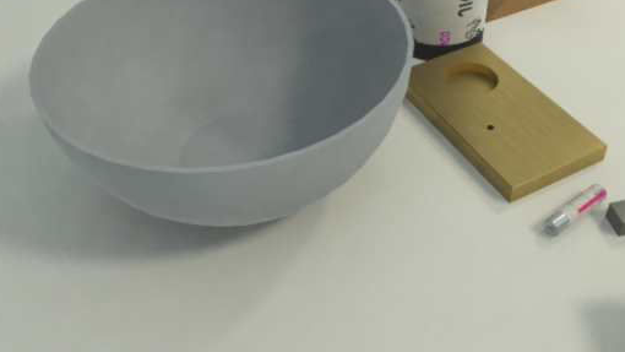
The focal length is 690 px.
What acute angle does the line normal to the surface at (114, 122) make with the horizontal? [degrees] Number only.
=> 38
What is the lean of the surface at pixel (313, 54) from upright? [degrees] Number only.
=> 38
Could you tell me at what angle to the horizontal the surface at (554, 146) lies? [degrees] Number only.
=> 0
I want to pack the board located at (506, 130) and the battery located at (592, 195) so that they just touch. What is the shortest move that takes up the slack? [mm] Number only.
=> 17
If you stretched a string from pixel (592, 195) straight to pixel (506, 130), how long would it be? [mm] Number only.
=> 67
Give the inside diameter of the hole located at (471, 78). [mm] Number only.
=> 36
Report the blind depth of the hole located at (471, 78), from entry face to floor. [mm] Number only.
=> 7
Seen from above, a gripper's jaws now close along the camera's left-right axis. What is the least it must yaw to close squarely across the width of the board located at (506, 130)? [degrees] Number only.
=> 23
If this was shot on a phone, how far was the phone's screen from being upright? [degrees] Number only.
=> 45
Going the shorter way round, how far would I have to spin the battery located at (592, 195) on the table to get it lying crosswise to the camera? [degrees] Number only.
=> 36
